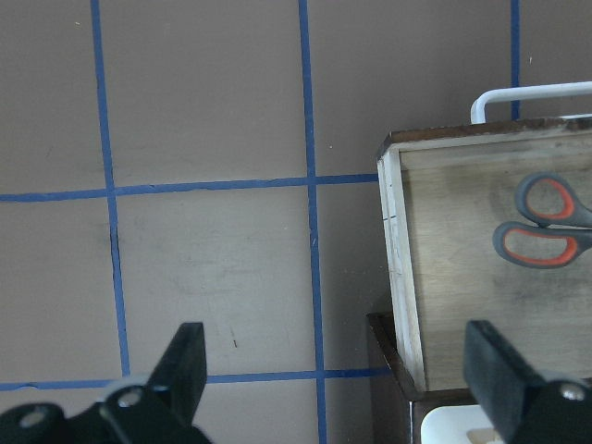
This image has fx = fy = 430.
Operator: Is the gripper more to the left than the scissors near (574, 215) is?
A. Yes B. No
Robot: A
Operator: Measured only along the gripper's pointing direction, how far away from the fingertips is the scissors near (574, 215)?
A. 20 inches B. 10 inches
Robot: B
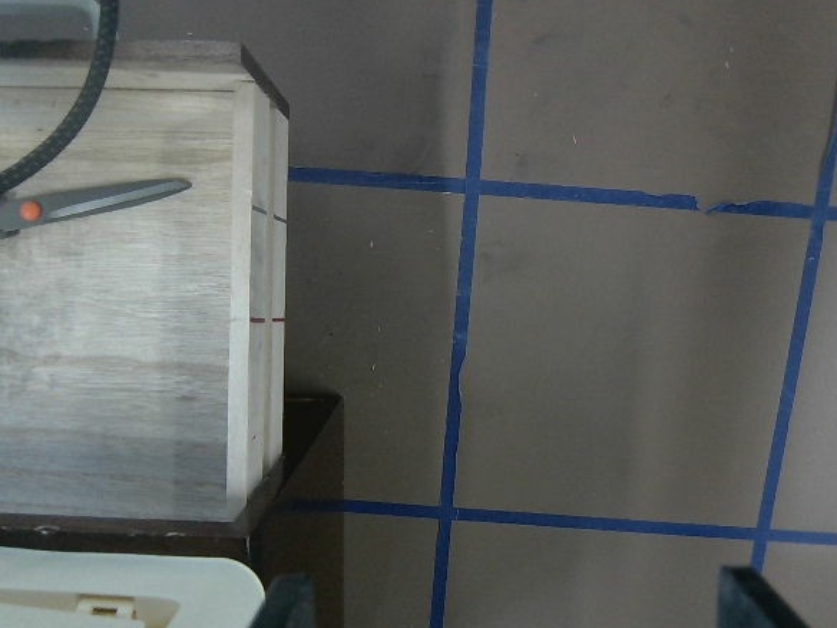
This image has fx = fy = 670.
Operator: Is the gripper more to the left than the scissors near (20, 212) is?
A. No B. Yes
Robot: A
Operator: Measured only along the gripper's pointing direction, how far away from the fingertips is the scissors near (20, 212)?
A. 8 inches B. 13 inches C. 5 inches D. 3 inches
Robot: A
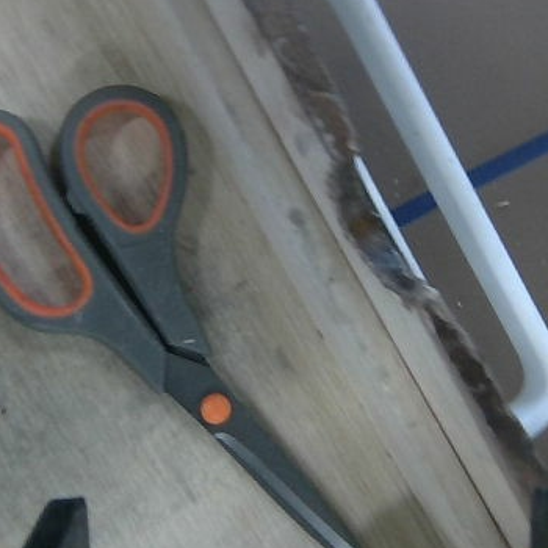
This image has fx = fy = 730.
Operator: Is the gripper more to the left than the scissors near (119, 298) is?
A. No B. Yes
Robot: A
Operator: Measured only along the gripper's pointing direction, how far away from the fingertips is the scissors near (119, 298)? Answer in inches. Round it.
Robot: 3 inches
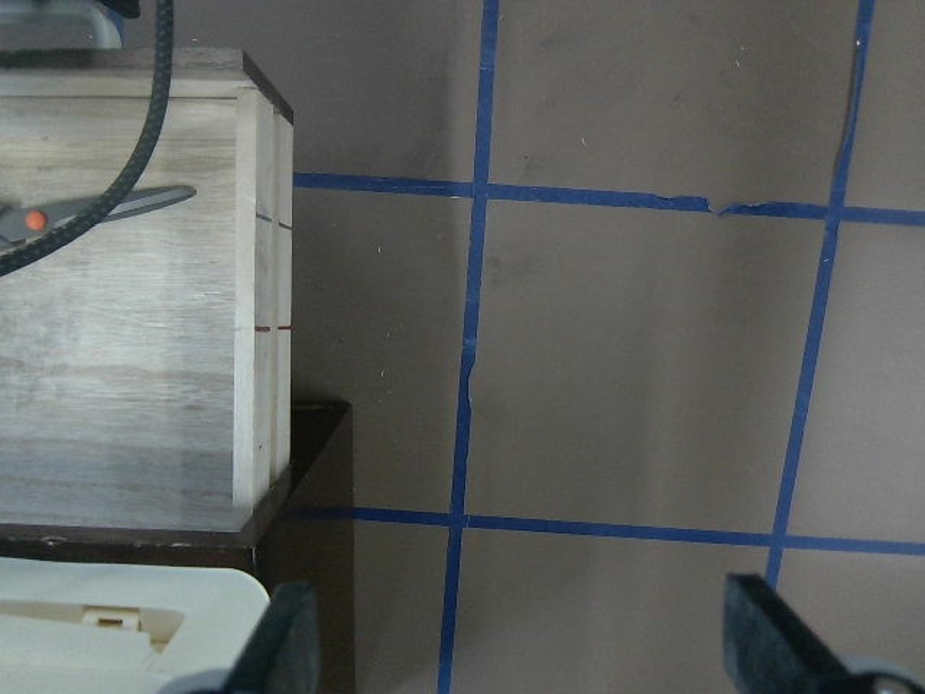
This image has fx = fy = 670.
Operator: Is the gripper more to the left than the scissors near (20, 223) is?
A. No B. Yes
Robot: A
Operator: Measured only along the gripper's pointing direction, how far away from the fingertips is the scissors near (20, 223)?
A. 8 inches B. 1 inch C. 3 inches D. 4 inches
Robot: A
